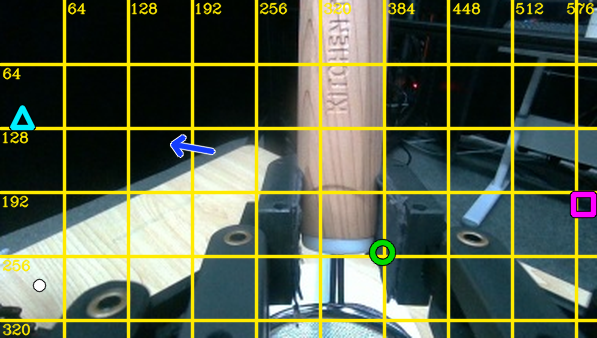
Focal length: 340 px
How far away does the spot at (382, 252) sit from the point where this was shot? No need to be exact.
about 0.1 m
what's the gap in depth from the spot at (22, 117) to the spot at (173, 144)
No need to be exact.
about 0.5 m
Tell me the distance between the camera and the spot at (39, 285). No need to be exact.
about 0.4 m
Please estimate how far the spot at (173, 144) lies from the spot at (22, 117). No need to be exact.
about 0.6 m
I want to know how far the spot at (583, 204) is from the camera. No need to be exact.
about 1.5 m
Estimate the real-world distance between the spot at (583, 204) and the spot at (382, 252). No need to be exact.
about 1.8 m
